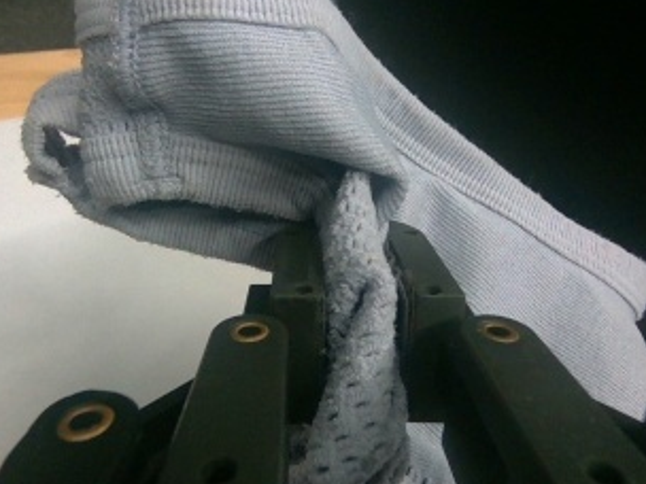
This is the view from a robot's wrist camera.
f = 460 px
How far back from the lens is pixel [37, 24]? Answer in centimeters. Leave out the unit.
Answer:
131.4
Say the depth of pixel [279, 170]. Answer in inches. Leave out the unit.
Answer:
3.9
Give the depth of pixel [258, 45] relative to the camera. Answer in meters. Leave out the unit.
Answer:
0.081
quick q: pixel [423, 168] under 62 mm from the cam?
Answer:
nope
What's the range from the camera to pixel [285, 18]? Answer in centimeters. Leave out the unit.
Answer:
8.4
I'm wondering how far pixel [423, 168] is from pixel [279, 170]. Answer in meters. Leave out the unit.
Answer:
0.045
